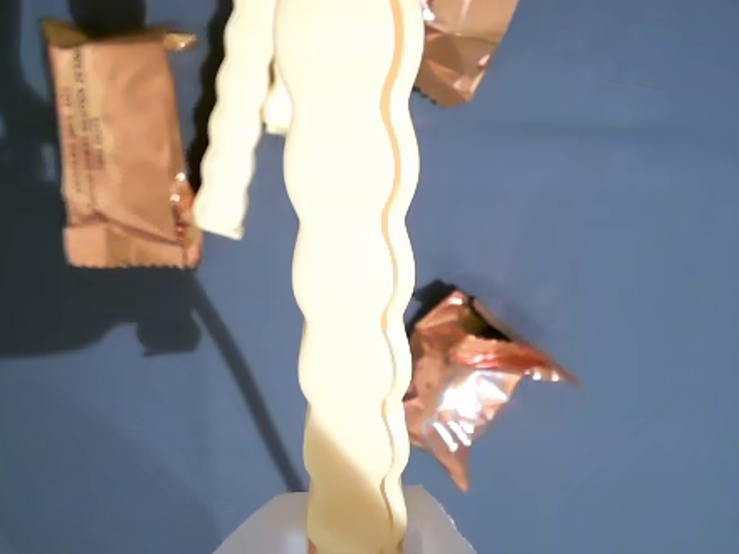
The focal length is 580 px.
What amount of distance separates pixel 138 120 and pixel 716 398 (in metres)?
0.188

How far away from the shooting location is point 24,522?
186 mm

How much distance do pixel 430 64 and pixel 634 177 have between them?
7.1cm

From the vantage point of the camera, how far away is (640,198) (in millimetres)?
173

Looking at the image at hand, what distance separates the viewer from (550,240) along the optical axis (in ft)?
0.566

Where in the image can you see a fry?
[345, 203]

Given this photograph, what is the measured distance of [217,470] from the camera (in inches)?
7.57

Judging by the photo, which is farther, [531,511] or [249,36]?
[531,511]

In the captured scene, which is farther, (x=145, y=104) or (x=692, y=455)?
(x=692, y=455)

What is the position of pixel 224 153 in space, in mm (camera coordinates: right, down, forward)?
(-37, -32, 148)

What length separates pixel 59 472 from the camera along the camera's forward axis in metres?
0.183

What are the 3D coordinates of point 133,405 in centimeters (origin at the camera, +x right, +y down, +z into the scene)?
(-7.7, 4.2, 18.1)

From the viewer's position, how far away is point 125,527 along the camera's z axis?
19.3 cm

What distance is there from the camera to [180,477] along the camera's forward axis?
0.626 feet

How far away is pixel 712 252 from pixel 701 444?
0.063 meters

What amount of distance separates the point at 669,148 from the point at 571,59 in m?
0.037

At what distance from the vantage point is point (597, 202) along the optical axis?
172 millimetres

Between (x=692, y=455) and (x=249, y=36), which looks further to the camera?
(x=692, y=455)
